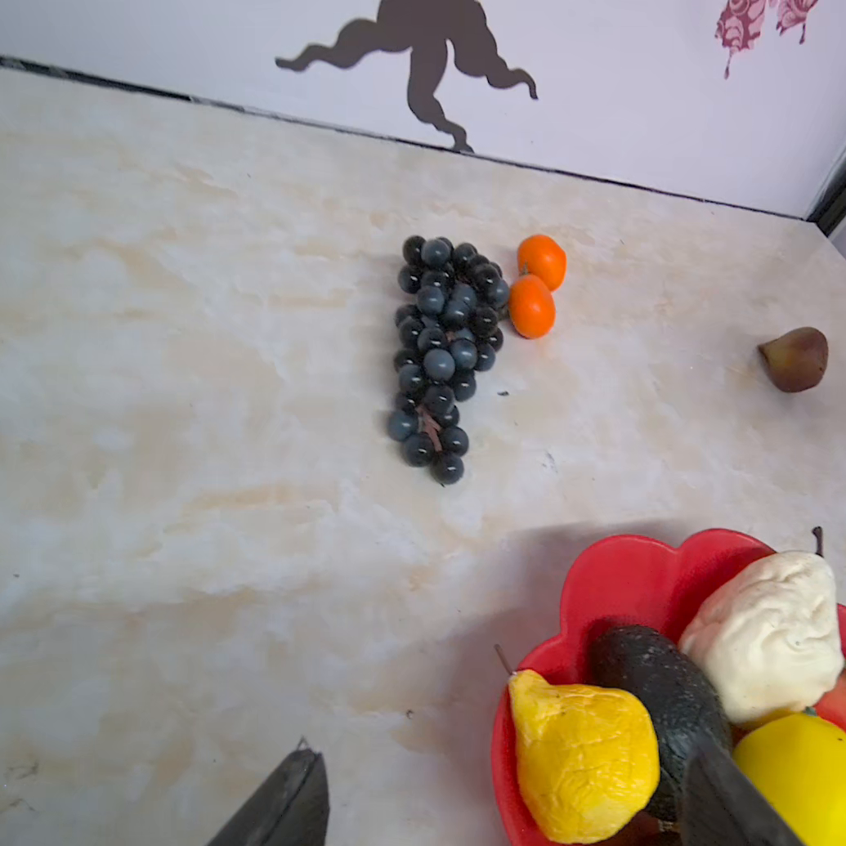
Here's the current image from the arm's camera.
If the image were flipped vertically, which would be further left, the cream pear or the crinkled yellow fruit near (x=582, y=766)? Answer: the crinkled yellow fruit
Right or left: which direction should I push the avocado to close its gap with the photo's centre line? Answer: left
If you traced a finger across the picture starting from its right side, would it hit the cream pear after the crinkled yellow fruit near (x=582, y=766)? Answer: no
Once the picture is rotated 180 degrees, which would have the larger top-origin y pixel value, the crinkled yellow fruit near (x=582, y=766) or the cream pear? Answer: the cream pear
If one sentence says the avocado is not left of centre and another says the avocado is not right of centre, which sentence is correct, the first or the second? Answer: the first
